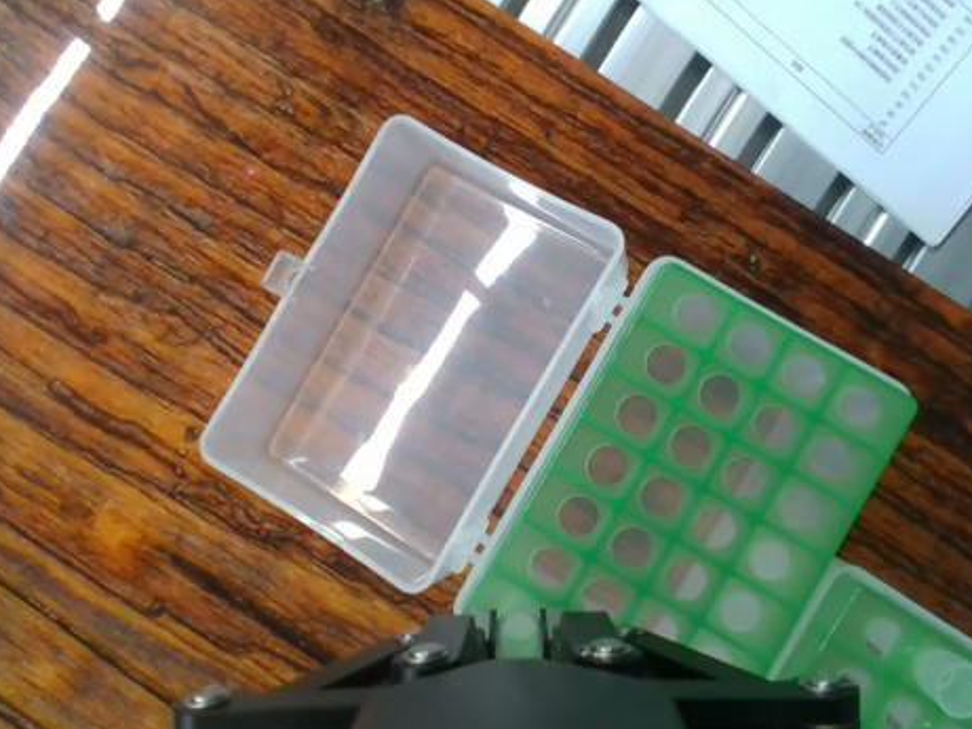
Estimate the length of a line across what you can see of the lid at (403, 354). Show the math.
Real size ≈ 16.6 cm
Endpoints: (308, 523), (507, 173)
Apparent size = √((507 − 308)² + (523 − 173)²) = 403 px
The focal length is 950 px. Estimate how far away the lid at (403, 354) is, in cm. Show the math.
Depth = focal length × real size ÷ apparent size = 950 × 16.6 ÷ 403 = 39.1 cm
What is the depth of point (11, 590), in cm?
39.5
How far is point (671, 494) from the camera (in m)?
0.273
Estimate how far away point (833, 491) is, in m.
0.276
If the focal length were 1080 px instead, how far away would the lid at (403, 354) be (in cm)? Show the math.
Depth = focal length × real size ÷ apparent size = 1080 × 16.6 ÷ 403 = 44.5 cm
